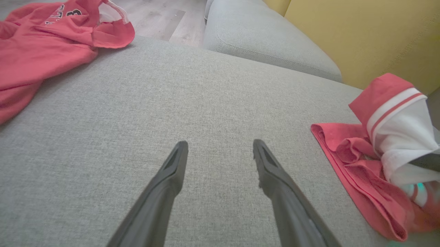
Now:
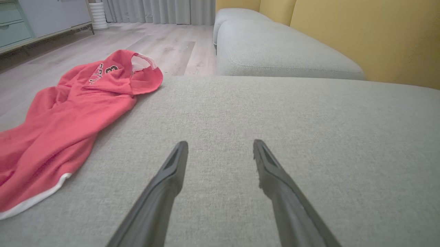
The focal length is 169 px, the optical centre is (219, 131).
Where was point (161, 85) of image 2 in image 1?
[131, 44]
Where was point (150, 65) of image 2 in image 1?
[122, 18]
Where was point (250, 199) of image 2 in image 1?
[204, 177]
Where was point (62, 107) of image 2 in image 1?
[2, 45]
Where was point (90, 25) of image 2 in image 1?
out of view
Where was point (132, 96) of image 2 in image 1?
[92, 48]
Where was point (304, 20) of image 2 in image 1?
[299, 13]
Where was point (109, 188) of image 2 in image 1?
[43, 146]
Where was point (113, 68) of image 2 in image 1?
[76, 12]
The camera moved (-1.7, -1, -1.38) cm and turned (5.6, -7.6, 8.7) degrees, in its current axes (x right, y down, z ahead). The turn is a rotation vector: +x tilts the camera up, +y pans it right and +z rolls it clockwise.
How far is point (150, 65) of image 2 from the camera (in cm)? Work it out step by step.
In image 1: (122, 18)
Lens distortion: small
Corrected for the turn = (122, 18) rotated by (-5.6, 7.6, -8.7) degrees = (141, 59)
Shift in x = 141 − 150 = -9 px, too small to triangulate
Estimated depth ≈ 34.5 cm
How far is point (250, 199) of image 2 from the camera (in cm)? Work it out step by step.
In image 1: (204, 177)
Lens distortion: small
Corrected for the turn = (204, 177) rotated by (-5.6, 7.6, -8.7) degrees = (235, 195)
Shift in x = 235 − 250 = -15 px
Pixels from centre = 235 − 219 = 16 px
Depth = (focal length × move right − pixels from centre × move ahead) ÷ shift = (169 × (-1.7) − 16 × (-1.38)) ÷ (-15) = (-287.3 − (-22.08)) ÷ (-15) = -265.22 ÷ (-15) = 17.7 cm
